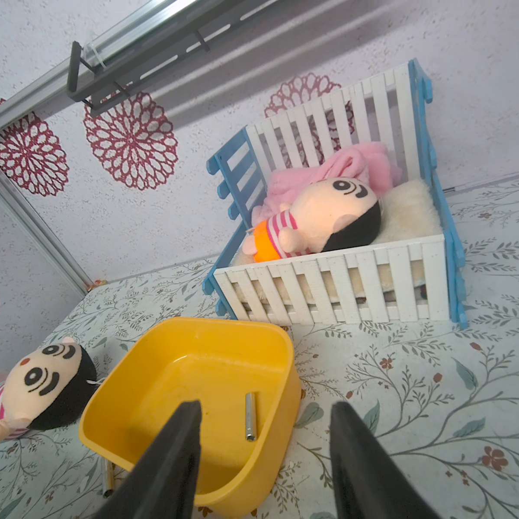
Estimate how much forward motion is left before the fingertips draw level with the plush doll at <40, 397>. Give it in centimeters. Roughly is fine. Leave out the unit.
20
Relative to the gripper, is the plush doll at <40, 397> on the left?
Yes.
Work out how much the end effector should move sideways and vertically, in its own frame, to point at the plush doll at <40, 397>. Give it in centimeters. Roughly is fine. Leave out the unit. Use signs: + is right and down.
[-30, 24]
